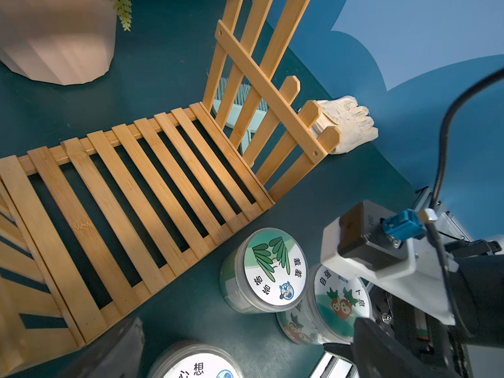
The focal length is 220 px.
Give the along-axis distance from the fingertip plane to the leaf-lid jar located at (273, 273).
[A] 31.5 centimetres
[B] 53.2 centimetres
[C] 18.6 centimetres
[D] 11.0 centimetres
[D] 11.0 centimetres
gripper axis vs the leaf-lid jar located at (273, 273): inside 4 centimetres?
[A] No
[B] Yes
[A] No
L/R offset to the container located at (340, 302) from the tips?
[A] left: 10.0 centimetres
[B] right: 10.0 centimetres
[B] right: 10.0 centimetres
Give the along-axis distance from the fingertip plane to the container located at (340, 302).
[A] 20.9 centimetres
[B] 14.6 centimetres
[C] 7.1 centimetres
[D] 10.2 centimetres
[D] 10.2 centimetres
